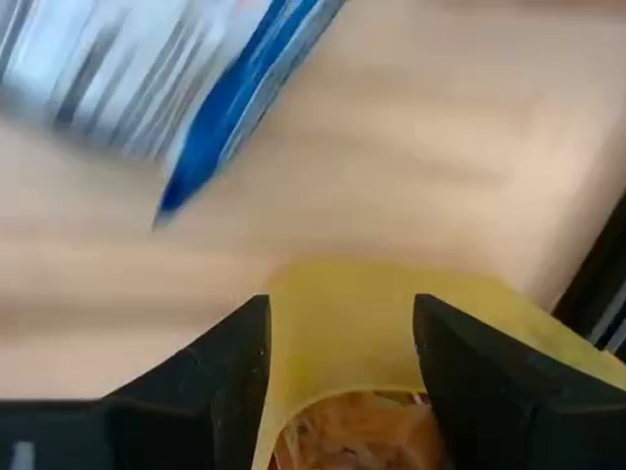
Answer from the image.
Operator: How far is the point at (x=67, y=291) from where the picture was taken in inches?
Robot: About 5.7 inches
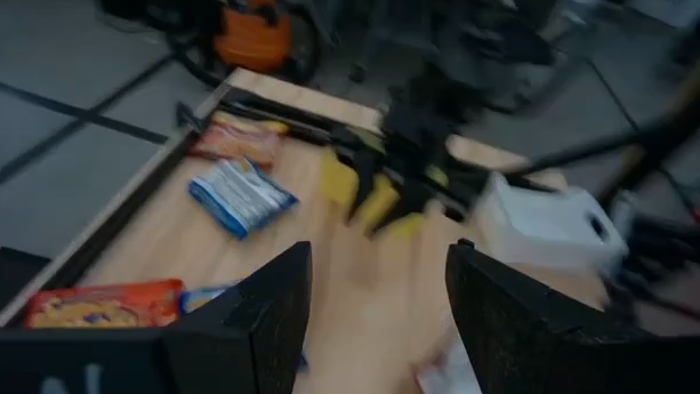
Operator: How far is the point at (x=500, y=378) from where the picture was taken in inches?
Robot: About 3.0 inches
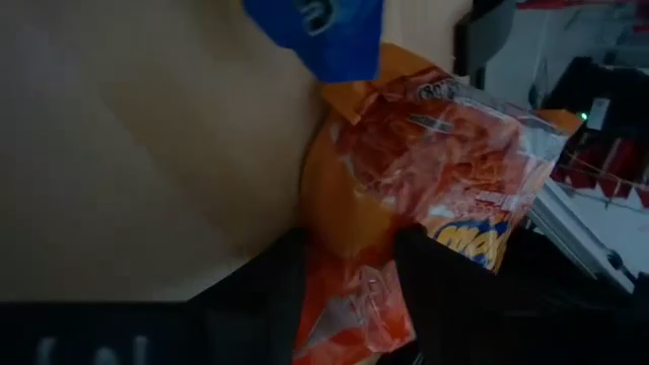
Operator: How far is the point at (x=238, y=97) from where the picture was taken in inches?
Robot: About 3.2 inches
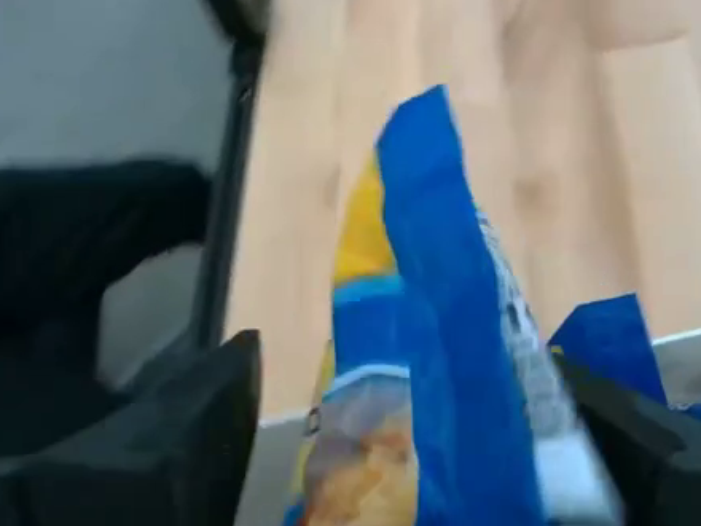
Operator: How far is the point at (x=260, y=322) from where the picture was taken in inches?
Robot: About 10.0 inches
